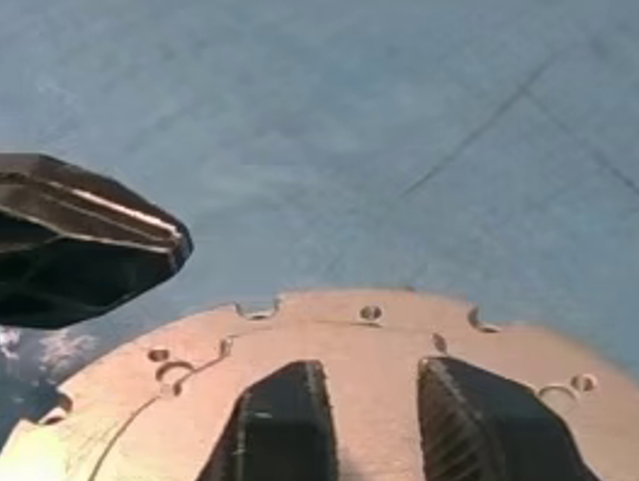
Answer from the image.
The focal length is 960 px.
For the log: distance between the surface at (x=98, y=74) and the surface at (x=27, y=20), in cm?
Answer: 7cm
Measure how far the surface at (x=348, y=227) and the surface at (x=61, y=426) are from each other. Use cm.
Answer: 13cm
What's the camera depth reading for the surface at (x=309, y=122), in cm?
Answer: 28cm
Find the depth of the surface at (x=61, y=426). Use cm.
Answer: 12cm
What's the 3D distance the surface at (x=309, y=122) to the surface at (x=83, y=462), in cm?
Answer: 18cm
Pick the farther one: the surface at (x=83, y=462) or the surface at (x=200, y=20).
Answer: The surface at (x=200, y=20)
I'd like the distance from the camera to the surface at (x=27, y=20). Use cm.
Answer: 38cm
